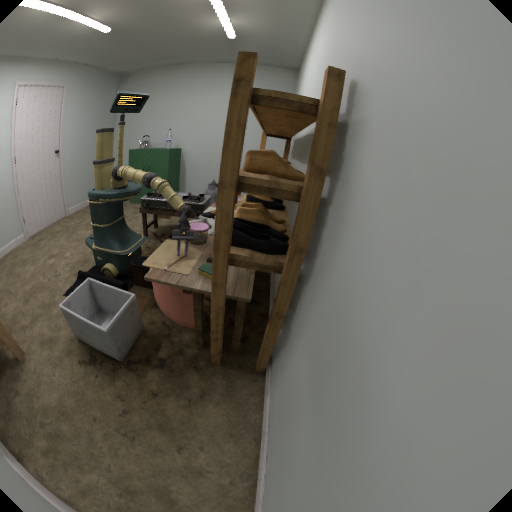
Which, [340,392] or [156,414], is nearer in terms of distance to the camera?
[340,392]

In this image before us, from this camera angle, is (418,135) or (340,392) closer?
(418,135)

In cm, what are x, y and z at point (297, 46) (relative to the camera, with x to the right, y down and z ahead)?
(47.0, -237.0, 146.7)

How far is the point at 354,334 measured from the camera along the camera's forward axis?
29.2cm

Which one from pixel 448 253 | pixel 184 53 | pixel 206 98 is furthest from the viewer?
pixel 206 98

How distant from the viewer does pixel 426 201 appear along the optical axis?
17.3 cm

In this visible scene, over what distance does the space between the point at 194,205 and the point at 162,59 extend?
8.583 feet

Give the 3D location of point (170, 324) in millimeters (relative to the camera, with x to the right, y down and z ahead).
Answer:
(-530, 424, 1169)

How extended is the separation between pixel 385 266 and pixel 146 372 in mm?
1122

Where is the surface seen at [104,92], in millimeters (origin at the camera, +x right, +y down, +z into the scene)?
(-2569, -2772, 2069)

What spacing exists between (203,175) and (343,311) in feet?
10.831

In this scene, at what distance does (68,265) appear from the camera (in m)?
1.383

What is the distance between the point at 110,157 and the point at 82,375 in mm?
1409

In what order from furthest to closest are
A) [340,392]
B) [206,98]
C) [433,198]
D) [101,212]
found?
[206,98], [101,212], [340,392], [433,198]

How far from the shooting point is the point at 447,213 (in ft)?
0.459

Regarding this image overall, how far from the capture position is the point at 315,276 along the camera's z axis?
0.572 metres

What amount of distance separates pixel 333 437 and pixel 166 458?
30.61 inches

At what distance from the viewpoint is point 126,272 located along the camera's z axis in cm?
142.3

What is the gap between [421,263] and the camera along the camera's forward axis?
17.6 centimetres

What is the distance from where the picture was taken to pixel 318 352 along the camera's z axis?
423 mm

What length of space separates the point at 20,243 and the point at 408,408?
342.4cm

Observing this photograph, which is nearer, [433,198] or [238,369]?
[433,198]

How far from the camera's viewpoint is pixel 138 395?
73.1 cm
